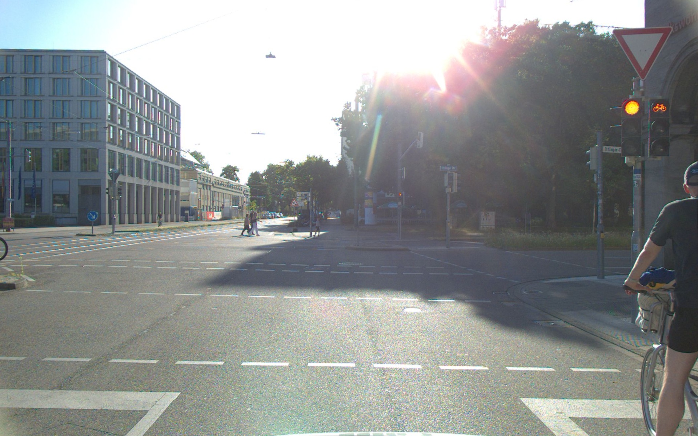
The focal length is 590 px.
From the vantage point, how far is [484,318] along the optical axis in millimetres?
9413

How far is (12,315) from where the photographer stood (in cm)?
865

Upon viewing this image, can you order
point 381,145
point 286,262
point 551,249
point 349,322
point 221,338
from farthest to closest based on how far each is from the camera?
1. point 381,145
2. point 551,249
3. point 286,262
4. point 349,322
5. point 221,338

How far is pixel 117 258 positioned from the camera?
19152mm

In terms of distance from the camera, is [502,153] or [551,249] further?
[502,153]

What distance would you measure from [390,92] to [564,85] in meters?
14.1

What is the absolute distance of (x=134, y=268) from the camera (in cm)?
1601

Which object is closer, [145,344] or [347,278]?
[145,344]

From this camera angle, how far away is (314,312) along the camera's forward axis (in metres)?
9.65

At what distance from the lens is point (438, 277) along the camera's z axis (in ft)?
50.6

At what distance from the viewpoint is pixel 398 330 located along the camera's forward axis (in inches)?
326

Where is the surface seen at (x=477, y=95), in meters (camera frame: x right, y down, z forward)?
(9.41, -8.70, 45.05)

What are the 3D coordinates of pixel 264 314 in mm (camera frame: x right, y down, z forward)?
(-1440, 1527, 9407)

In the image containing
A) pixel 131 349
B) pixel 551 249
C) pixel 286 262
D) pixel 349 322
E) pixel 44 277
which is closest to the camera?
pixel 131 349

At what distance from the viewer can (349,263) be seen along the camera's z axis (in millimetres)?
18830

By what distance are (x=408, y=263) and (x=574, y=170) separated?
92.9ft

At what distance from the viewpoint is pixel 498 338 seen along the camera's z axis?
310 inches

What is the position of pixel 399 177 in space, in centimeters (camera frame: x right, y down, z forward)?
(309, -246, 4069)

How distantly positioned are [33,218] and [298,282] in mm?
65328

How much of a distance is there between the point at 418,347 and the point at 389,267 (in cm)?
1056

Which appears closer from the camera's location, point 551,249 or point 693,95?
point 693,95

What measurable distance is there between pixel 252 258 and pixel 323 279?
19.7 feet

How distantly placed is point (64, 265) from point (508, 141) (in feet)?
108
